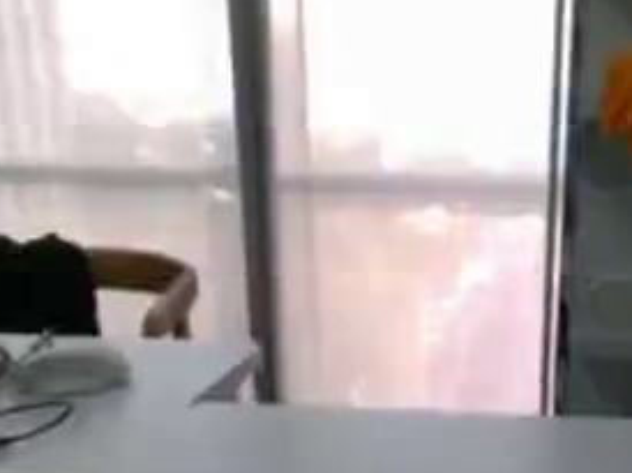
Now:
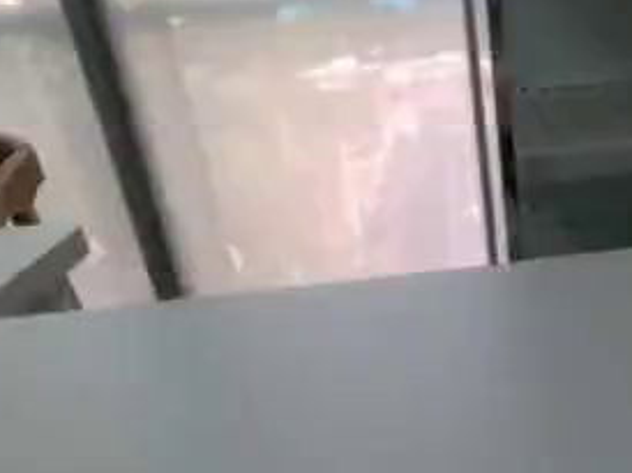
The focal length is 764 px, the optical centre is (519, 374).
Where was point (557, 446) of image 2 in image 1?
out of view
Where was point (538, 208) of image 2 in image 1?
[584, 376]
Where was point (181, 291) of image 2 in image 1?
[274, 400]
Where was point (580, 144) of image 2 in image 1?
[623, 333]
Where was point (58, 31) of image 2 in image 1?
[231, 185]
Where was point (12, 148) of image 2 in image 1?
[182, 269]
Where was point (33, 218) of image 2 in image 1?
[184, 326]
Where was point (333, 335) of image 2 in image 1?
[435, 444]
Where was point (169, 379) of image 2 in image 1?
[336, 454]
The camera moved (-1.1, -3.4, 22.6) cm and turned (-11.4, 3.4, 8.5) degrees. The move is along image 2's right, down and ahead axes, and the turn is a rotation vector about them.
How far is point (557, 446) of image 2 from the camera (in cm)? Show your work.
In image 1: out of view, so can't triangulate
Estimated depth ≈ 27.9 cm
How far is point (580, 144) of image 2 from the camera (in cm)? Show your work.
In image 1: (623, 333)
Lens distortion: small
Without the rotation = (623, 333) rotated by (11.4, -3.4, -8.5) degrees = (561, 166)
Disparity in y = 166 − 144 = 22 px
Pixels from centre = 166 − 374 = -208 px
Depth = (focal length × move down − pixels from centre × move ahead) ÷ disparity = (764 × (-3.4) − (-208) × 22.6) ÷ 22 = (-2597.6 − (-4700.8)) ÷ 22 = 2103.2 ÷ 22 = 95.6 cm
